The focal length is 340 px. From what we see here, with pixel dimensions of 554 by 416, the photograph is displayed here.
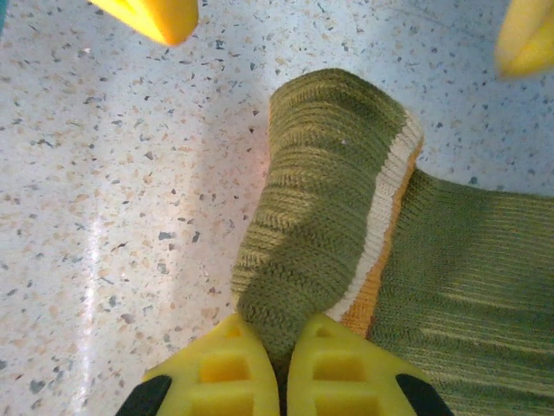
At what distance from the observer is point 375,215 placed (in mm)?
94

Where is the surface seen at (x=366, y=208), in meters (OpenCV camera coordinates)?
(0.024, -0.001, 0.092)

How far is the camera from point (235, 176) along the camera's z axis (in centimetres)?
12.9

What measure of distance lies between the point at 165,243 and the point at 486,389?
0.120m

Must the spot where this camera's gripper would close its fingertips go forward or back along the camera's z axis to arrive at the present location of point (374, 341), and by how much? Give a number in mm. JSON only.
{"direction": "forward", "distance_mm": 21}

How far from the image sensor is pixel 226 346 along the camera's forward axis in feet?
0.242

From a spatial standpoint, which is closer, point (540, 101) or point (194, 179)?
point (194, 179)

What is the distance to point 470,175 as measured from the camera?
0.141m

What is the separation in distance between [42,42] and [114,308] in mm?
113

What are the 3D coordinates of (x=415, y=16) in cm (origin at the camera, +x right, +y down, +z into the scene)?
(6.7, -9.6, 16.5)

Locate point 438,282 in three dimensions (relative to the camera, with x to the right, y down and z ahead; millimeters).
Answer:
(58, 26, 122)

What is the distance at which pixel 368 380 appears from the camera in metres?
0.062

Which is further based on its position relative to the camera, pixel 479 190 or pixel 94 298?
pixel 479 190

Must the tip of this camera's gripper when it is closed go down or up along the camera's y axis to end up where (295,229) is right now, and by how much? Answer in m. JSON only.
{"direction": "up", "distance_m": 0.030}

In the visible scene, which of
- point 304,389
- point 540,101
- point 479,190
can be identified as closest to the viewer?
point 304,389

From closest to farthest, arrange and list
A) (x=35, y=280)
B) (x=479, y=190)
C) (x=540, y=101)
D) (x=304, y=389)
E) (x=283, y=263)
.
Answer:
(x=304, y=389) < (x=283, y=263) < (x=35, y=280) < (x=479, y=190) < (x=540, y=101)

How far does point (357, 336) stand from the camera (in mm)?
79

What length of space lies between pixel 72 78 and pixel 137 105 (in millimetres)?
28

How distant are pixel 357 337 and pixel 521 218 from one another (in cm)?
9.8

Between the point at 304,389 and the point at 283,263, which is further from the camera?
the point at 283,263

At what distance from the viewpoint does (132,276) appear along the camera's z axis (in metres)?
0.114

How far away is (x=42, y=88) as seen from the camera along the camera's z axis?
0.429 ft

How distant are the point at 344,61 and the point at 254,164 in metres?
0.066

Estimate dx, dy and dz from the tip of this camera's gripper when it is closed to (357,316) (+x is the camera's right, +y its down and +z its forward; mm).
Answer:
(24, -1, 15)

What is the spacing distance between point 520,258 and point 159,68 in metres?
0.162

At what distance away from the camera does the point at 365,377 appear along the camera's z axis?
0.209 ft

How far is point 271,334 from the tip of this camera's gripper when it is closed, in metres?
0.018
